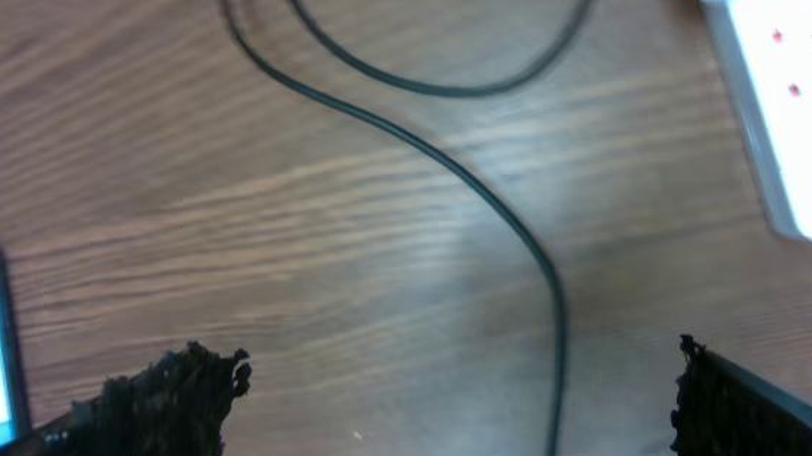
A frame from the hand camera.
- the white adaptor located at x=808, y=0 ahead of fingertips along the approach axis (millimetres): 124
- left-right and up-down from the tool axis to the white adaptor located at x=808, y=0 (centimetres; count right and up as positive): 13, 7
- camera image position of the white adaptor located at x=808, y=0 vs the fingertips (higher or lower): higher
